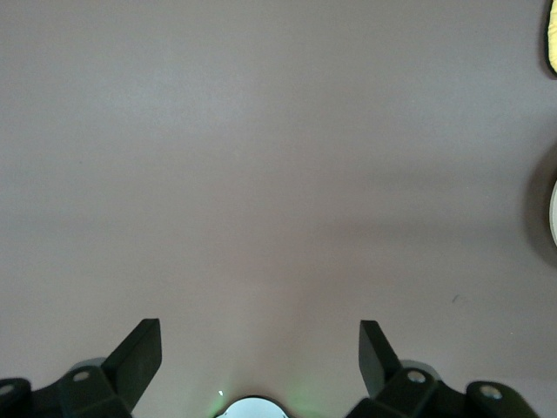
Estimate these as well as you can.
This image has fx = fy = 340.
If I'm looking through this camera, how far away is the surface at (x=126, y=239) (centimeters)? Reply in plain English.
=> 64.5cm or so.
is the camera less than 200cm away from the surface at (x=58, y=326)
Return a boolean.
=> true
Estimate the camera's range to the surface at (x=536, y=263). (in centimeters) Reply in plain English.
=> About 62.7cm from the camera.
distance the surface at (x=126, y=239) and the surface at (x=536, y=263)
(in centimeters) Reply in plain English.
=> ~77.8cm
The surface at (x=189, y=233) — depth (centimeters)? Reply in plain English.
=> Depth: 63.7cm.
Say the depth of the surface at (x=10, y=165). (in centimeters) Reply in plain English.
=> About 62.0cm from the camera.
